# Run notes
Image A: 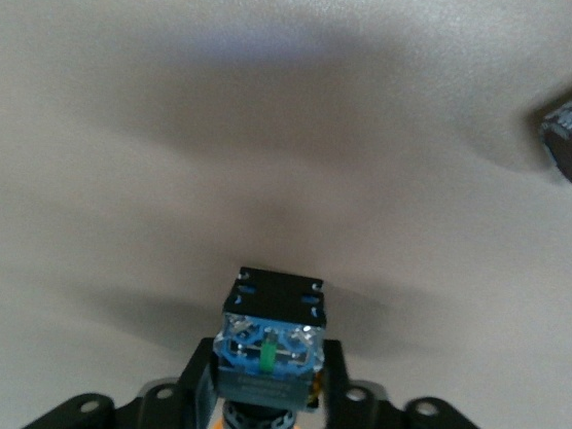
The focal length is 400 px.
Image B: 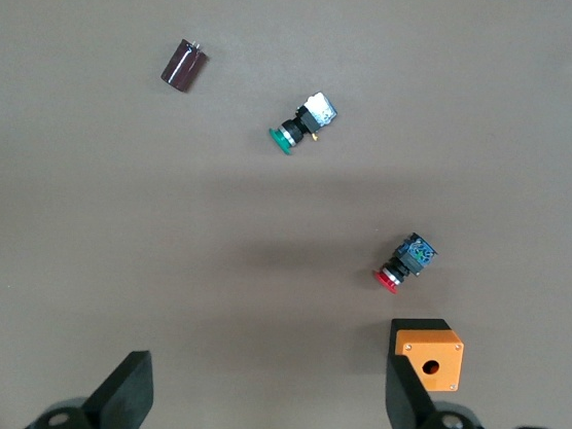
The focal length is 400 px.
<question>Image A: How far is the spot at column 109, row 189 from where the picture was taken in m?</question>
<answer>0.142</answer>
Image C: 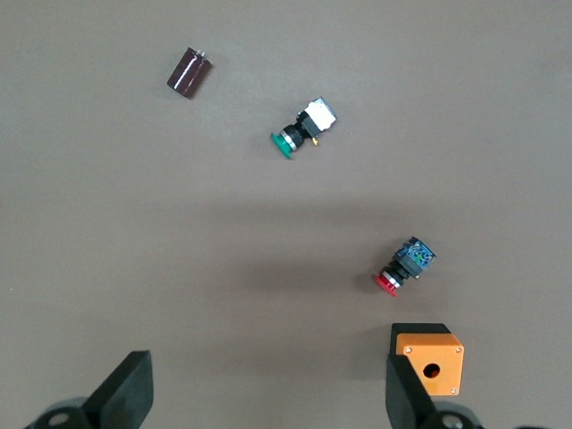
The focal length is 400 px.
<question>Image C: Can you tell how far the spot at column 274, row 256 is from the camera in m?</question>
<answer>0.536</answer>
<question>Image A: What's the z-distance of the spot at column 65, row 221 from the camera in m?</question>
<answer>0.149</answer>
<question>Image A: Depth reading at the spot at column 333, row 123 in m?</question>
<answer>0.127</answer>
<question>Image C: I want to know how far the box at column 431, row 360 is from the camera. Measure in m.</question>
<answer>0.494</answer>
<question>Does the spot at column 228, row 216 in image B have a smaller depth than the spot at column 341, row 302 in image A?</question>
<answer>No.</answer>
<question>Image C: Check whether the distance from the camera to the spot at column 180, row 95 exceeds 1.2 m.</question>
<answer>No.</answer>
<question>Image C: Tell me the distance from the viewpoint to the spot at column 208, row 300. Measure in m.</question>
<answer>0.550</answer>
